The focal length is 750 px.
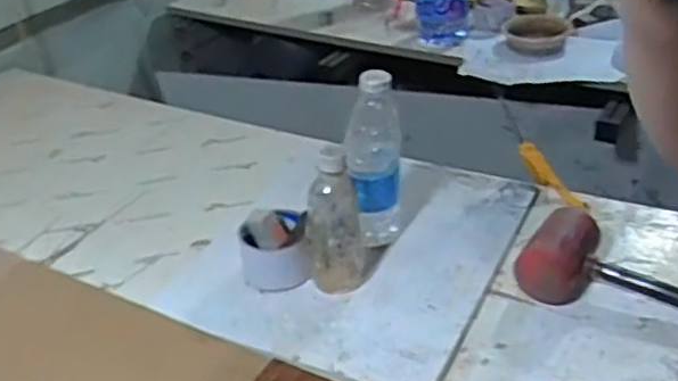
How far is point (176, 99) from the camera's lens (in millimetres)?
1636

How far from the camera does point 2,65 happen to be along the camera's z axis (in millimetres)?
1427

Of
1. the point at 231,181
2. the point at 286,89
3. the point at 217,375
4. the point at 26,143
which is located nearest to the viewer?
the point at 217,375

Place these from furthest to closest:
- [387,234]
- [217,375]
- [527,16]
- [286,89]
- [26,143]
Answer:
[286,89] > [527,16] > [26,143] > [387,234] > [217,375]

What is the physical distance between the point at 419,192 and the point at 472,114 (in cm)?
51.7

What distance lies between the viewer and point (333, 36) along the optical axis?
1.487m

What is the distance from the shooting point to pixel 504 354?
0.733 meters

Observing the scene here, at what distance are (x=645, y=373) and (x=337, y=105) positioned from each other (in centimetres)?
91.7

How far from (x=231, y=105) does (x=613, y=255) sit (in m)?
0.978

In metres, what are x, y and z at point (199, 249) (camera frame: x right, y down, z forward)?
(-0.168, 0.071, 0.922)

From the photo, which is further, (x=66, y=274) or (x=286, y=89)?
(x=286, y=89)

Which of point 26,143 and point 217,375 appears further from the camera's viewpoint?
point 26,143

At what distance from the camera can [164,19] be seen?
66.28 inches

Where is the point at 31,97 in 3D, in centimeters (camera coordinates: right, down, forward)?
(-51.9, -15.9, 128.2)

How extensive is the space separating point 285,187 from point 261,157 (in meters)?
0.074

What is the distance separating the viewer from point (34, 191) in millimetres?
1055

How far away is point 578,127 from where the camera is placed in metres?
1.400

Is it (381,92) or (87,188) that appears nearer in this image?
(381,92)

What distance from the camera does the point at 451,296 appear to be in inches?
31.29

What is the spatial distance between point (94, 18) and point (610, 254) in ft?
3.764

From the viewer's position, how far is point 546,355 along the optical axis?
2.379 feet

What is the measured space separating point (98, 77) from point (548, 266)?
111.1 cm

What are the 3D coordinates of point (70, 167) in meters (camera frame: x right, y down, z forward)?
(-0.391, -0.034, 1.108)
